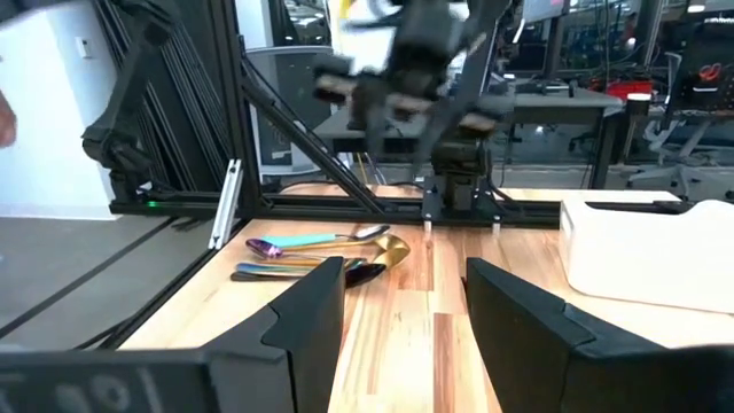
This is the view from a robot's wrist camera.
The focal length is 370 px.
Query: Out of point (246, 168) and point (526, 173), which one is the farther away?
Result: point (526, 173)
Query: Distance, point (526, 173) to point (184, 113)?
Result: 2.8 m
Query: Quick one: depth of point (184, 113)?
Result: 2.6 m
Query: Would you say point (31, 265) sits under 4 m away from the camera? Write 1 for yes and 0 for no.
Result: 1
Query: the depth at point (166, 150)?
Result: 2.6 m
